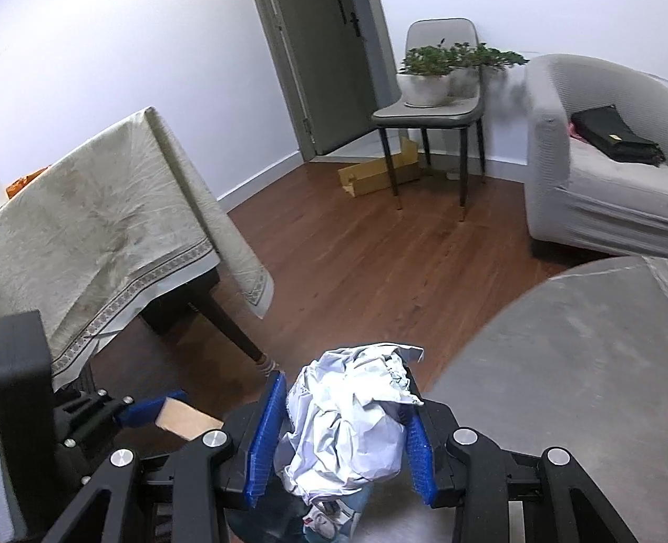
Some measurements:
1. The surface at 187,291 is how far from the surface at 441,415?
62.8 cm
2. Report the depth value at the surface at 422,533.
10.9 cm
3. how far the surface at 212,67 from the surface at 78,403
196.4 cm
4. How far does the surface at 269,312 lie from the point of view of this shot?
106.8 cm
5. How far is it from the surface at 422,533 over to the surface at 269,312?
99.3 cm
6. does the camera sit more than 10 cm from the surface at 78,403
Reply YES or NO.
YES
